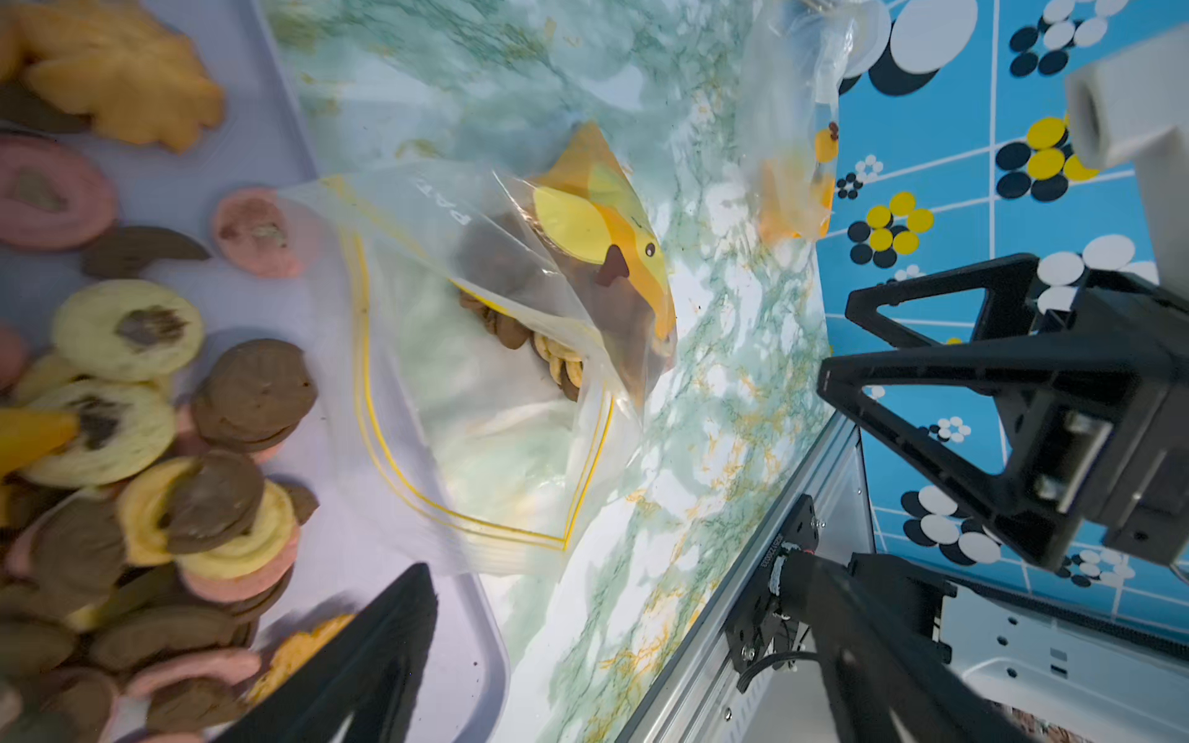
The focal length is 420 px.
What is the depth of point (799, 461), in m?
0.521
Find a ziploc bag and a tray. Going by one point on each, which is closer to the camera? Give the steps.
Ziploc bag: at (799, 39), depth ≈ 37.4 cm
Tray: at (257, 150), depth ≈ 15.5 cm
Depths: 15.5 < 37.4
Closer: tray
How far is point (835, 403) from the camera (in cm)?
16.3
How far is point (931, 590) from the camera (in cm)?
36.4
